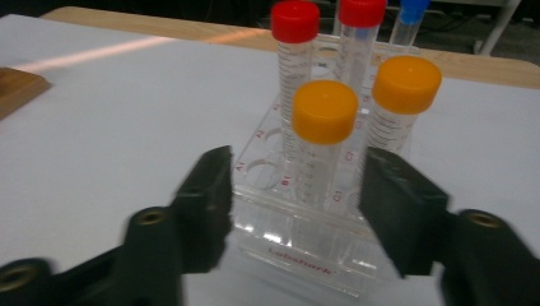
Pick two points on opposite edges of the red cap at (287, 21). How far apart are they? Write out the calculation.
Physical size ≈ 1.9 cm
Opposite edges: (271, 21), (317, 21)
Apparent size = 317 - 271 = 46 px
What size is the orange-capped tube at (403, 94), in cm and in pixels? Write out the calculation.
Physical size ≈ 3.3 cm
Opposite edges: (385, 148), (416, 57)
Apparent size = sqrt((416 - 385)^2 + (148 - 57)^2) = 96 px
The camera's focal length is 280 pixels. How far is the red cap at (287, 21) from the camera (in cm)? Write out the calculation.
Distance from the camera = focal length * physical size / apparent size = 280 * 1.9 / 46 = 11.6 cm
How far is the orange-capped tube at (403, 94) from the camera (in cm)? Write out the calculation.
Distance from the camera = focal length * physical size / apparent size = 280 * 3.3 / 96 = 9.6 cm
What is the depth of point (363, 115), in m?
0.16
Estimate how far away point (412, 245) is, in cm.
7.0
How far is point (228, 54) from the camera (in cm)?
34.9
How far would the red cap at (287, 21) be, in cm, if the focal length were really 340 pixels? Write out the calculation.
Distance from the camera = focal length * physical size / apparent size = 340 * 1.9 / 46 = 14.0 cm
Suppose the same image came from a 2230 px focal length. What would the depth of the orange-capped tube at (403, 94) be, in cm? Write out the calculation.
Distance from the camera = focal length * physical size / apparent size = 2230 * 3.3 / 96 = 76.7 cm
